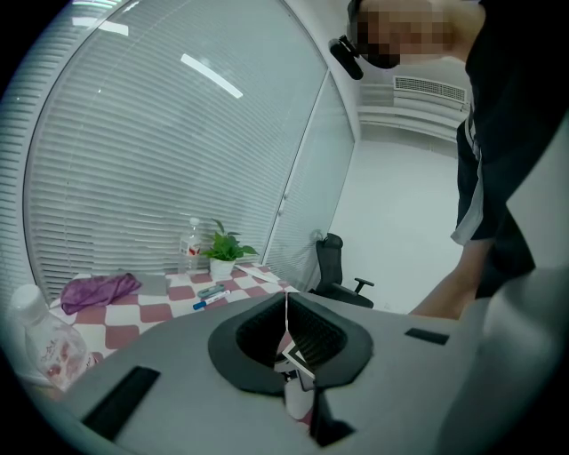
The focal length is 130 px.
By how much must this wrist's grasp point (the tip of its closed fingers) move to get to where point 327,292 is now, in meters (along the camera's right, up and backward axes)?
(0.441, -0.663, -1.216)

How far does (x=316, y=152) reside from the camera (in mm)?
1007

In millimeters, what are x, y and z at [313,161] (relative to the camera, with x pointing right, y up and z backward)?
(220, 525, -1002)

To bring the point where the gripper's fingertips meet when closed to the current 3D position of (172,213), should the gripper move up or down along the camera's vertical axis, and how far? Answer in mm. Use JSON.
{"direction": "up", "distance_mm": 100}

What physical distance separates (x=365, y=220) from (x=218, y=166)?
1.78m

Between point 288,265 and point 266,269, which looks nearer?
point 266,269

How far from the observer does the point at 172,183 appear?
0.37m

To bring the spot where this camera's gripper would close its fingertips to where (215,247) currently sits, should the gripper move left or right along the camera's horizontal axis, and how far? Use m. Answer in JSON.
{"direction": "left", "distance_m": 0.281}

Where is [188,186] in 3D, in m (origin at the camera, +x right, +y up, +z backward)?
(-0.355, 0.147, -0.414)

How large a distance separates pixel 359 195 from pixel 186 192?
6.265 feet

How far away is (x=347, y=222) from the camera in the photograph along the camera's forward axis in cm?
173.0

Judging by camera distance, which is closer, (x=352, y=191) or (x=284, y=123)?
(x=284, y=123)

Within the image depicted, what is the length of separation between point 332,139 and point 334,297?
1.62m

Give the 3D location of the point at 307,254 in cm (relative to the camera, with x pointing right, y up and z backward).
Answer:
(23.6, -31.3, -146.2)

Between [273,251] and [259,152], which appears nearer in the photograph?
[259,152]

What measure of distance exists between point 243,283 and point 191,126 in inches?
25.18

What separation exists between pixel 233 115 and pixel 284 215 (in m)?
0.65

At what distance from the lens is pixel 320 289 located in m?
1.36

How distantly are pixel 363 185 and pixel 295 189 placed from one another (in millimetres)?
1305

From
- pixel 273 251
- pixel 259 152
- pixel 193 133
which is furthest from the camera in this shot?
pixel 273 251

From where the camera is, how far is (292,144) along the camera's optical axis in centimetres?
75.7

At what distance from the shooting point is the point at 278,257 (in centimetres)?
102.8

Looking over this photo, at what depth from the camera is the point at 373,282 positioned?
59.43 inches

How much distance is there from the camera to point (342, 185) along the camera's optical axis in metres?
1.75

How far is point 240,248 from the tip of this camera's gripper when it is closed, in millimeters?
479

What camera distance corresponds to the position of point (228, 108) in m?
0.41

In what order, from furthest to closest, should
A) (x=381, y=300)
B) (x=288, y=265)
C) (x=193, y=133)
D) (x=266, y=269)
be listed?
(x=381, y=300)
(x=288, y=265)
(x=266, y=269)
(x=193, y=133)
